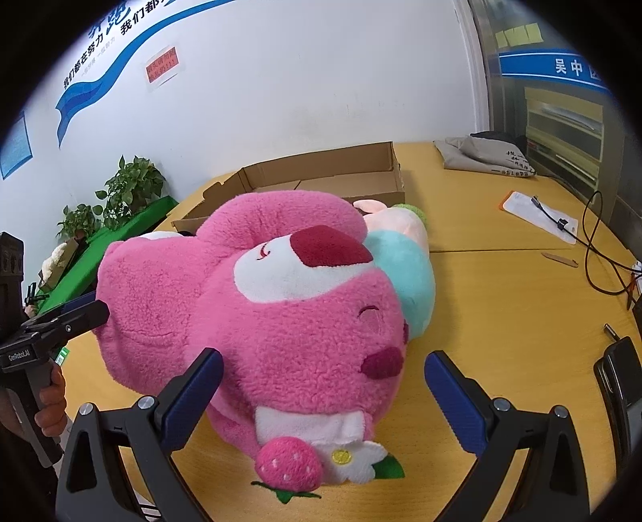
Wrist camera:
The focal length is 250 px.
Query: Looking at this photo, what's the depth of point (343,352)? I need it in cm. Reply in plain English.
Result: About 10.5 cm from the camera.
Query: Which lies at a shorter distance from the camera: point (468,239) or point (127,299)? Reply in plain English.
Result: Point (127,299) is the nearer one.
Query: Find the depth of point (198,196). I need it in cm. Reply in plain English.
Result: Around 91.5 cm.
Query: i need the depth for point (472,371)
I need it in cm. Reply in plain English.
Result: I'd estimate 19.7 cm.
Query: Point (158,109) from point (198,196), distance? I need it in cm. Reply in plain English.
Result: approx 65.9 cm
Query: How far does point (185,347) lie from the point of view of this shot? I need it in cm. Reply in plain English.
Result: That's 13.7 cm.
